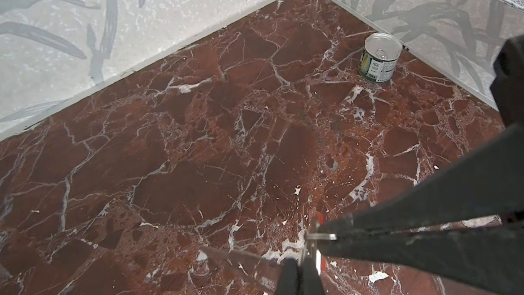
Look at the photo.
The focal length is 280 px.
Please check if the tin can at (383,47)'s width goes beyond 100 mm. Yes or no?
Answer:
No.
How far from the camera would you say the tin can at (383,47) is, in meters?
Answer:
The tin can at (383,47) sits about 0.559 m away.
